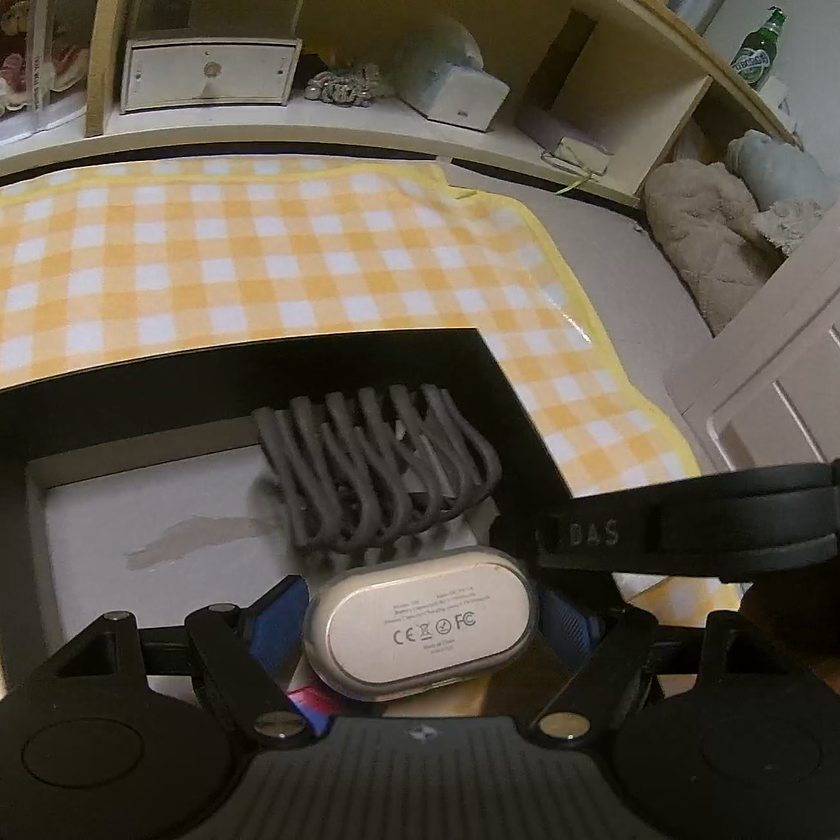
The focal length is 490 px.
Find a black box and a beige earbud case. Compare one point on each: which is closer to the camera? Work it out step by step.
Black box: at (242, 369), depth: about 16.2 cm
Beige earbud case: at (420, 623), depth: about 12.9 cm
Compare the depths: 12.9 < 16.2
Answer: beige earbud case
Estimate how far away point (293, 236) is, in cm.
27.4
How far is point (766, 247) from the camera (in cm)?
43.5
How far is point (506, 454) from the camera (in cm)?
19.9
